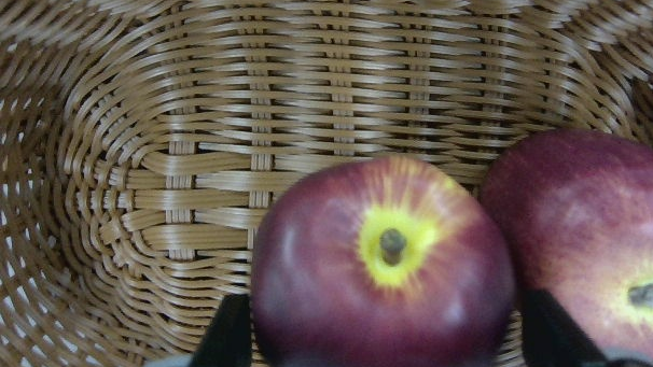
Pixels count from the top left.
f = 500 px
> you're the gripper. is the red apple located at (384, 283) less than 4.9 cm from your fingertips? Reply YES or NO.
YES
